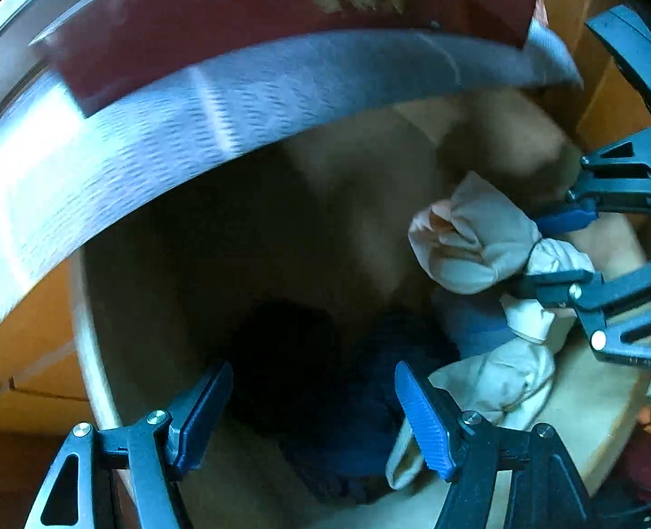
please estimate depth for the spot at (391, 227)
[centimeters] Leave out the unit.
20.0

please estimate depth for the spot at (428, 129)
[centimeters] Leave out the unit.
22.1

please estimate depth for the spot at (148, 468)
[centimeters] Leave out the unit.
4.1

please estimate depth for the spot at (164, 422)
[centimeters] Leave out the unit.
5.9

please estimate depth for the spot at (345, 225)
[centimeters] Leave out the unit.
20.6

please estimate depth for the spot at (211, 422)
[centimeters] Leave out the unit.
7.5

